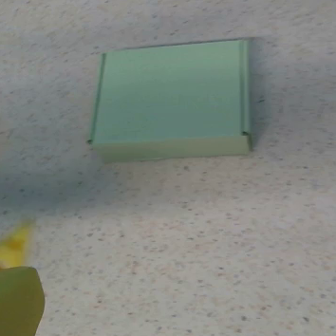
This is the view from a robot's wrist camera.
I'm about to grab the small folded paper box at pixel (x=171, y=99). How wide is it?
Maybe 5.8 in.

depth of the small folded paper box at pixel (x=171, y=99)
It's roughly 13.7 in from the lens.

